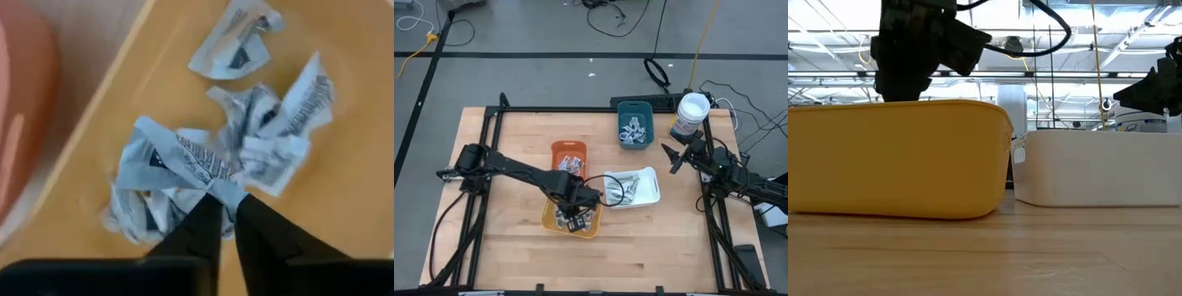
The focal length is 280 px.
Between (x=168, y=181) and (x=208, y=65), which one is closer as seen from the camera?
(x=168, y=181)

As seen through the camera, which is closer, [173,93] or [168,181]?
[168,181]

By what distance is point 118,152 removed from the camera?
0.523 ft

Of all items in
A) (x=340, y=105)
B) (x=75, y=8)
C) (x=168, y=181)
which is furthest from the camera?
(x=340, y=105)

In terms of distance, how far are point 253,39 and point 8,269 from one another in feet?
0.470

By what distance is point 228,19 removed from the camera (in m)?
0.142

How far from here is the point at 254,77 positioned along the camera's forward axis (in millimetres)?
154

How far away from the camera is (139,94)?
15.2cm

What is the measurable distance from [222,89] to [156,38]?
44 mm

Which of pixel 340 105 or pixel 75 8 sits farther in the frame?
pixel 340 105

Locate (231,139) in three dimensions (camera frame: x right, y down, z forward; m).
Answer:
(0.019, -0.005, 0.151)

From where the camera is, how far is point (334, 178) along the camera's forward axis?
157mm

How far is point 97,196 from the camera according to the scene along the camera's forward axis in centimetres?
16.7

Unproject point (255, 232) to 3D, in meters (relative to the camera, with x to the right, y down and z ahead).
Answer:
(0.015, 0.022, 0.072)

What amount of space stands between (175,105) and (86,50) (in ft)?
0.174

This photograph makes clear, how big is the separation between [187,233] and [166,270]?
35 mm

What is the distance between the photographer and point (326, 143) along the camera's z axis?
16.5 cm

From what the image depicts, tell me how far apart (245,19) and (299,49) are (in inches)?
1.35

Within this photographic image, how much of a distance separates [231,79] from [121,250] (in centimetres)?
12.9

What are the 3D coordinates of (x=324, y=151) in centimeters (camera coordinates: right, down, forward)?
(7.7, 0.2, 16.6)

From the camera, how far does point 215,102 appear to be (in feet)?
0.512

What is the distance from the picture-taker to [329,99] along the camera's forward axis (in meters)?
0.153

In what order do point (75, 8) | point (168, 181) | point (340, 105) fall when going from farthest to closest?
point (340, 105)
point (75, 8)
point (168, 181)
